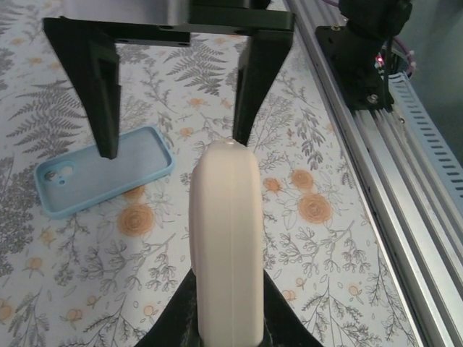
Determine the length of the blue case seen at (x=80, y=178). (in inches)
Roughly 6.0 inches.

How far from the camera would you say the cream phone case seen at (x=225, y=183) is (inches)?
Roughly 2.2 inches.

